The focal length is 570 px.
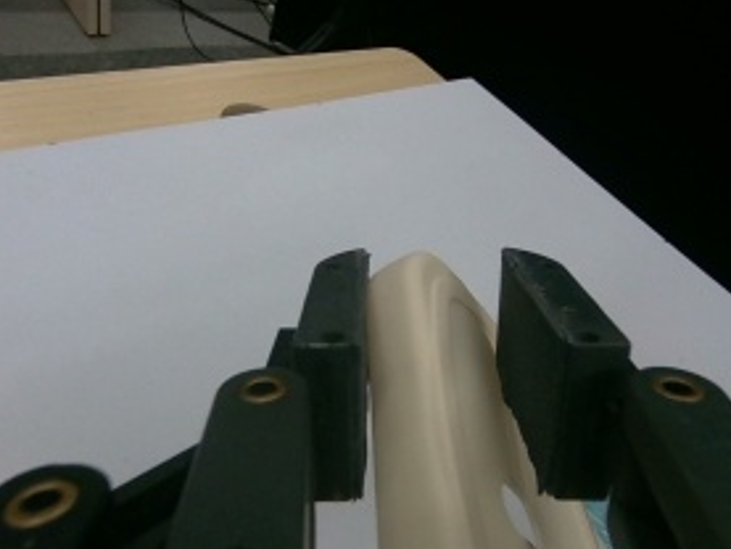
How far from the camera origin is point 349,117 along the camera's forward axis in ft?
1.513

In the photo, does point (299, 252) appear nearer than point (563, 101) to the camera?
Yes

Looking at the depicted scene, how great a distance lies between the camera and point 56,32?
1535 millimetres

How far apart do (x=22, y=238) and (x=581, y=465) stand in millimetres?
303

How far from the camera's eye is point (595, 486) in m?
0.082

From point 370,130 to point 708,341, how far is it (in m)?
0.301

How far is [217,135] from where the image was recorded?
1.304ft

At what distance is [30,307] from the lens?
274mm

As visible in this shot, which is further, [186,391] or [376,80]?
[376,80]

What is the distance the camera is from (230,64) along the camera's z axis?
50.1cm

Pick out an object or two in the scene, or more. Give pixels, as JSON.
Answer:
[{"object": "phone case", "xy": [423, 389]}]

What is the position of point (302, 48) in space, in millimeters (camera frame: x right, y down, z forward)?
(-160, -576, 1450)

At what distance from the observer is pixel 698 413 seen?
0.212 ft

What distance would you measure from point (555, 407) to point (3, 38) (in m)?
1.780

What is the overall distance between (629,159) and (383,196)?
0.761m

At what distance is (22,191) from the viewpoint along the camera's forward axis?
318 mm

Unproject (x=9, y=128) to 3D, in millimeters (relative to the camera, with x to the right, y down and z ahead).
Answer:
(-228, -94, 372)
